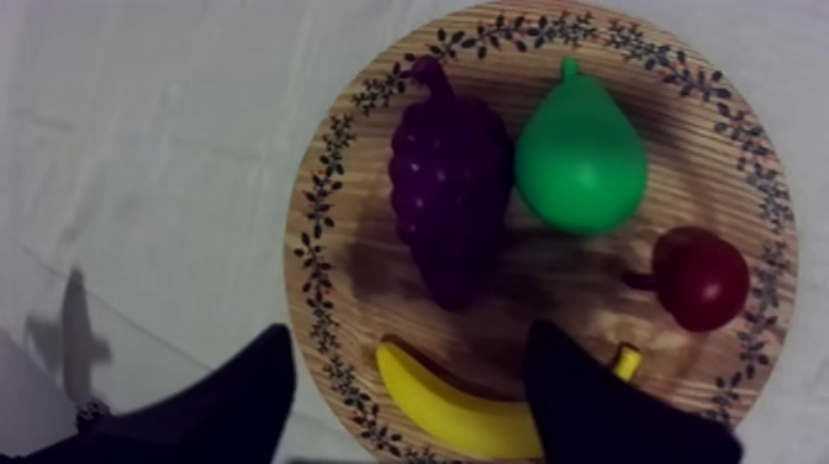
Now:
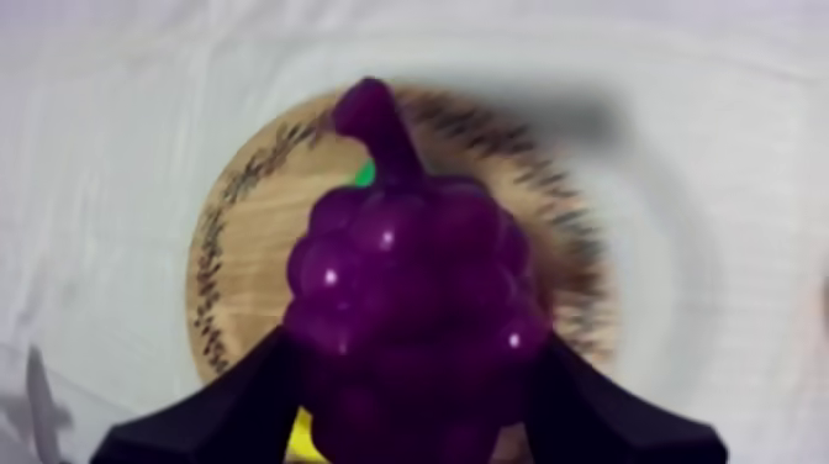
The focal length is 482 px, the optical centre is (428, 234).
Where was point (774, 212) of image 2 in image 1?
out of view
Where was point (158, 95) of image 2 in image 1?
out of view
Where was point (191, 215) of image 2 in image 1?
[301, 121]
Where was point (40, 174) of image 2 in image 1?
[108, 73]
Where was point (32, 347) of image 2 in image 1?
[74, 269]
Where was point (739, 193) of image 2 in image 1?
out of view
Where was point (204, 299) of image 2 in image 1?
[306, 221]
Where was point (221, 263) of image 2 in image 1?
[336, 179]
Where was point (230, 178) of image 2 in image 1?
[361, 79]
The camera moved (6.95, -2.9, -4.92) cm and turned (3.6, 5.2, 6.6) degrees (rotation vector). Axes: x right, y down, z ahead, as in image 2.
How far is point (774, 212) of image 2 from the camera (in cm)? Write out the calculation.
Same point in image 1: out of view, so can't triangulate
Estimated depth ≈ 26.3 cm
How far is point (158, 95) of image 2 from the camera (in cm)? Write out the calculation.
Same point in image 1: out of view, so can't triangulate
Estimated depth ≈ 35.3 cm
